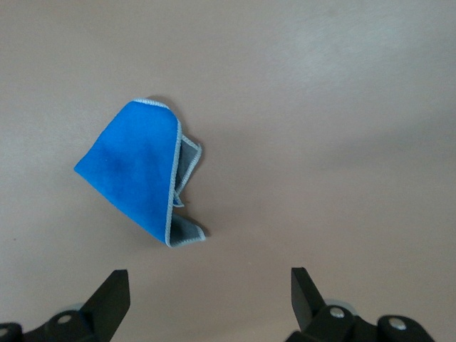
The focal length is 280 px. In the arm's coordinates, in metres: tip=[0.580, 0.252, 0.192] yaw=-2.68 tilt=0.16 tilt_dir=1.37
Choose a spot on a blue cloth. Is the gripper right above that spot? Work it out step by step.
Blue cloth: pixel (132, 163)
Where the gripper would land: (234, 181)
Offset right in the image ≈ -0.125 m
Offset up in the image ≈ 0.027 m
Image right, in the arm's axes = (cos(yaw), sin(yaw)) = (cos(-2.68), sin(-2.68)) = (-0.895, -0.445)
Image up, in the arm's axes = (-sin(yaw), cos(yaw)) = (0.445, -0.895)
Move = offset right · image right + offset up · image up = -0.125 · (-0.895, -0.445) + 0.027 · (0.445, -0.895) = (0.124, 0.031) m
New position = tip + move = (0.580, 0.252) + (0.124, 0.031) = (0.704, 0.283) m
Length of the move = √(0.124² + 0.031²) = 0.128 m
Lined up (within 0.02 m)? 0.128 ≥ 0.02, so no
